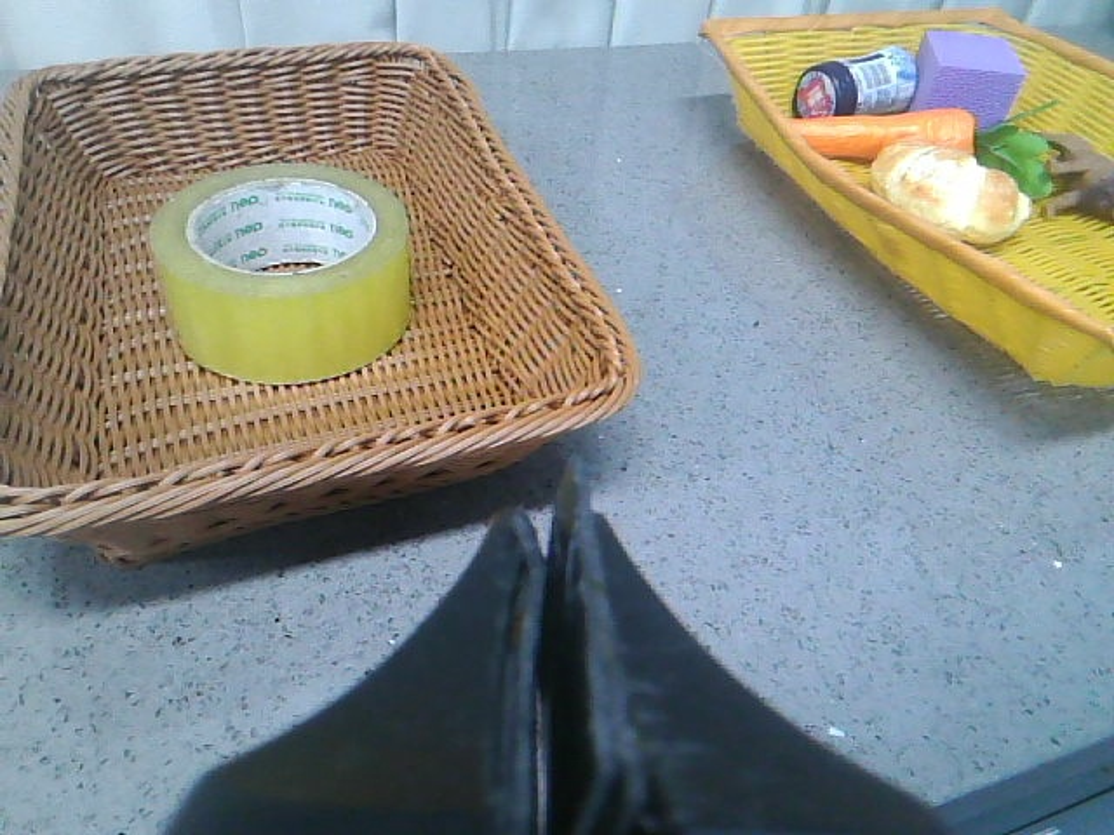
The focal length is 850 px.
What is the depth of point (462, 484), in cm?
36.7
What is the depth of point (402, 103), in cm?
54.2
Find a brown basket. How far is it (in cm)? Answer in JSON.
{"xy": [141, 456], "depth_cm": 35.0}
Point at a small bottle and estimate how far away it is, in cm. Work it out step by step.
Position in the image: (876, 82)
Edges: (798, 85), (916, 79)
Apparent span = √((916 − 798)² + (85 − 79)²) = 118 px
Physical span ≈ 8.4 cm
Distance = focal length × physical span / apparent span = 850 × 8.4 / 118 = 60.5 cm
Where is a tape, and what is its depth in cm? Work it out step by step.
Position in the image: (307, 320)
Edges: (160, 282), (410, 264)
Apparent span = √((410 − 160)² + (282 − 264)²) = 251 px
Physical span ≈ 10.5 cm
Distance = focal length × physical span / apparent span = 850 × 10.5 / 251 = 35.6 cm
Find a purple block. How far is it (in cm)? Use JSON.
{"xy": [968, 70], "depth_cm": 59.5}
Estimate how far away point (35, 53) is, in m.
0.617
